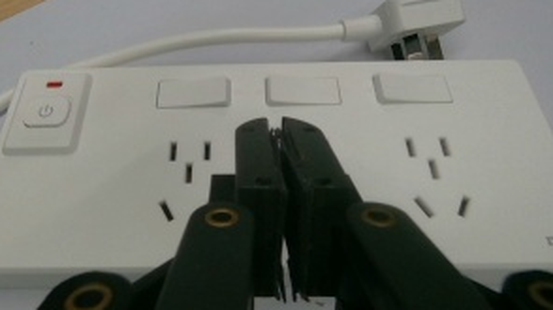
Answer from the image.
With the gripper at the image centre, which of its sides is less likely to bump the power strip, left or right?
Right.

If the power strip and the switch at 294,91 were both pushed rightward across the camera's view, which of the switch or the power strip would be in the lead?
The switch.

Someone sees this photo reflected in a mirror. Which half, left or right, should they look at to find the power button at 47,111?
Right.

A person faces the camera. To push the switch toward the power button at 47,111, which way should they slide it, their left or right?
Right.

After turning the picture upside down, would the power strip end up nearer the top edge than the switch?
Yes.

